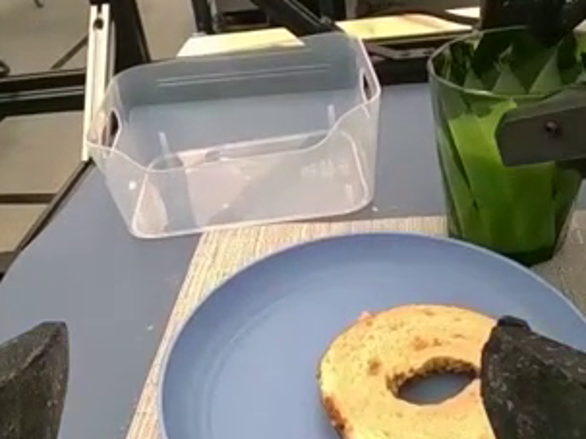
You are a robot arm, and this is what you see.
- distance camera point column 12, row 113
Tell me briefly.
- Estimated at 67.4 cm.
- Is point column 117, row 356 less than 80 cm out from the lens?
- yep
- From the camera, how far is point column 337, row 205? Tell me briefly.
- Somewhere near 42.2 cm.
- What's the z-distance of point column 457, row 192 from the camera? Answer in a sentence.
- It's about 35.3 cm away.
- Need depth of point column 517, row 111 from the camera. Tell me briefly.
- Roughly 24.9 cm from the viewpoint.
